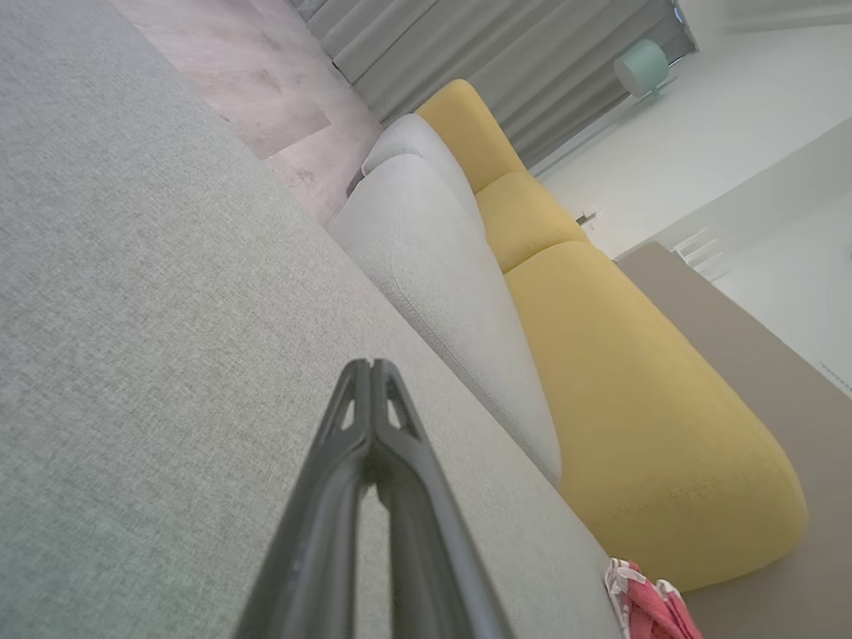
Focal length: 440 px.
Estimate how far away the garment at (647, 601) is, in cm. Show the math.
Physical span ≈ 6.6 cm
Edge pixels: (619, 613), (676, 590)
Span in the image = √((676 − 619)² + (613 − 590)²) = 61 px
Distance from the camera = focal length × physical span / span in the image = 440 × 6.6 / 61 = 47.6 cm
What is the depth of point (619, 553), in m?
0.772
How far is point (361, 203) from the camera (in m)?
1.023
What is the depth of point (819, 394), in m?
0.933
